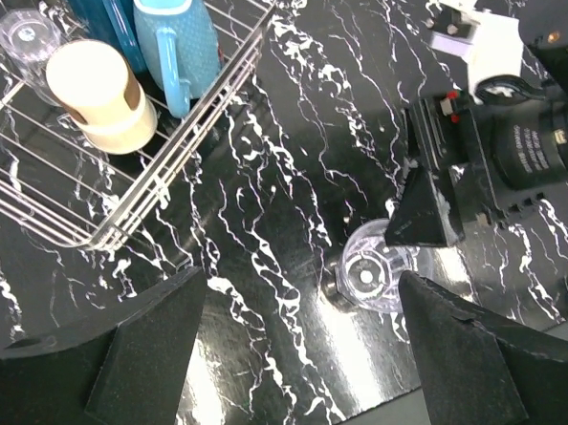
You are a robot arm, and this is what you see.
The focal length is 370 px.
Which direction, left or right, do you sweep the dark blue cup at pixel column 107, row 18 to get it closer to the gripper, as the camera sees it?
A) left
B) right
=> B) right
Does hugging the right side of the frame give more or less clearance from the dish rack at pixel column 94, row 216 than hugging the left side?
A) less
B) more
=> B) more
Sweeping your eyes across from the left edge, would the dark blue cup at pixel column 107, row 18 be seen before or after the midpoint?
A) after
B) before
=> B) before
